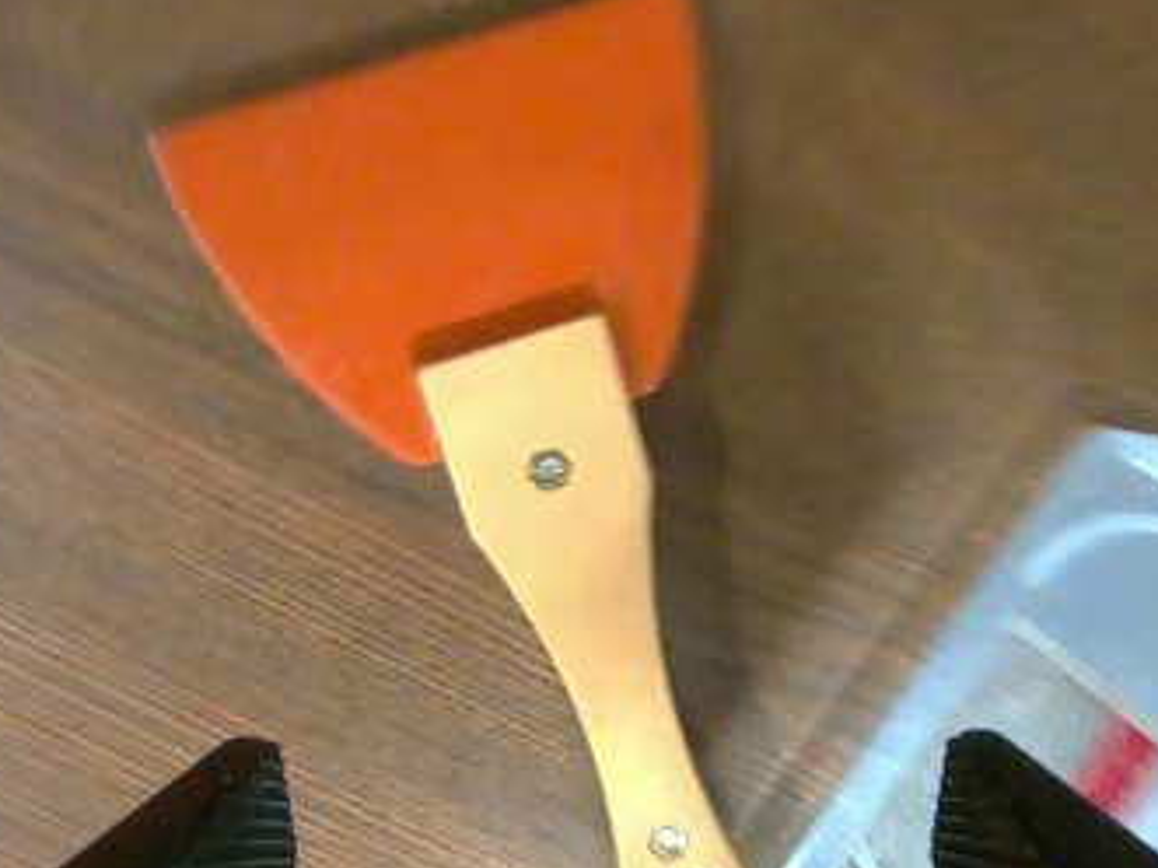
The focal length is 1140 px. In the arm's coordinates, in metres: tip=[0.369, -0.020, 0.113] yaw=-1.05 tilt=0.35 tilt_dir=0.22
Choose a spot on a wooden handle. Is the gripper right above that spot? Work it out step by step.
Wooden handle: at (530, 397)
Spot straight below the gripper: (553, 511)
Error right in the image ≈ -0.005 m
Error up in the image ≈ 0.020 m
Image right, in the arm's axes = (cos(yaw), sin(yaw)) = (cos(-1.05), sin(-1.05)) = (0.498, -0.867)
Image up, in the arm's axes = (-sin(yaw), cos(yaw)) = (0.867, 0.498)
Move = error right * image right + error up * image up = -0.005 * (0.498, -0.867) + 0.020 * (0.867, 0.498) = (0.015, 0.014) m
Target = tip + move = (0.369, -0.020) + (0.015, 0.014) = (0.384, -0.006) m
Length of the move = sqrt(0.015^2 + 0.014^2) = 0.021 m
Lined up (within 0.02 m)? 0.021 >= 0.02, so no
